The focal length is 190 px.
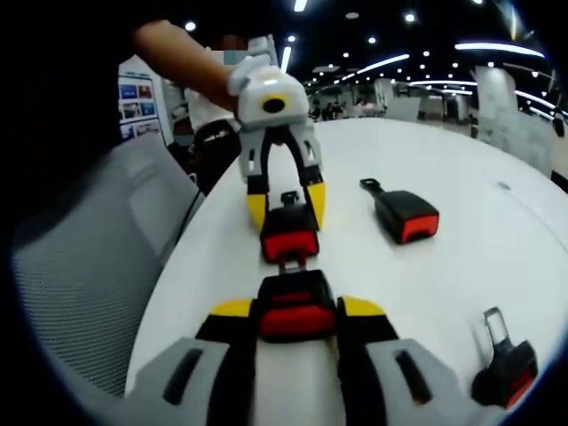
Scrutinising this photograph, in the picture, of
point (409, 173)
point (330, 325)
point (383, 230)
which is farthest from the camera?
point (409, 173)

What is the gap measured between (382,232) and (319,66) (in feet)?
20.391

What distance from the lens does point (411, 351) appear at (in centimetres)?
4.4

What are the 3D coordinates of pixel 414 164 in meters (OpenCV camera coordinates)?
(0.261, -0.111, 0.320)

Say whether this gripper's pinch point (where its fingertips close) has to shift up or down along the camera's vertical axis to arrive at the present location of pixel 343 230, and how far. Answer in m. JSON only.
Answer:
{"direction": "up", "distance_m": 0.048}

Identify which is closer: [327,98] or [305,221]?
[305,221]

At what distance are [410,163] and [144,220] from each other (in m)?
0.498

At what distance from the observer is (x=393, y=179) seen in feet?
0.898

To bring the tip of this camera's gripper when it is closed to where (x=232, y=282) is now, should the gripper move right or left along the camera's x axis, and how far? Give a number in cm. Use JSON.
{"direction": "left", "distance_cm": 5.8}

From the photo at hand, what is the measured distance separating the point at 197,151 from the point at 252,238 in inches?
41.66

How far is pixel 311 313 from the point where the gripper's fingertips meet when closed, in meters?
0.031

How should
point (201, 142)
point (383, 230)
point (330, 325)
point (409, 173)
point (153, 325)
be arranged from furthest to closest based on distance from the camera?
point (201, 142)
point (409, 173)
point (383, 230)
point (153, 325)
point (330, 325)

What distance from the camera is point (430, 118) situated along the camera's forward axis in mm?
3787

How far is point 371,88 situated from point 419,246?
21.092ft

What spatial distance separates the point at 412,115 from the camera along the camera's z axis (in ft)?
3.458

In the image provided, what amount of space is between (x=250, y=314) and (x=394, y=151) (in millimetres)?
498

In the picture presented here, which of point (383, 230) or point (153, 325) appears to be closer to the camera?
point (153, 325)

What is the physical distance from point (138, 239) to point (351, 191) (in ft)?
1.026

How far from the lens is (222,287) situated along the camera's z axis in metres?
0.155

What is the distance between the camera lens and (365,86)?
14.833ft

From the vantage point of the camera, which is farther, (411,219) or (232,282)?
(232,282)

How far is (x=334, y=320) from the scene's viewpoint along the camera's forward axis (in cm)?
9.4

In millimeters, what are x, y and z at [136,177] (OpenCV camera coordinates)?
(-248, -65, 219)

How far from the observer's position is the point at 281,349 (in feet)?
0.327

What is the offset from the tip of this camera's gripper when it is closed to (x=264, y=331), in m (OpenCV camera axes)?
(-0.020, 0.007, -0.029)

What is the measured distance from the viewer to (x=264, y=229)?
0.168m

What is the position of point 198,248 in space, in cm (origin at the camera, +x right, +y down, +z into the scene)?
(-11.7, 3.9, 21.4)
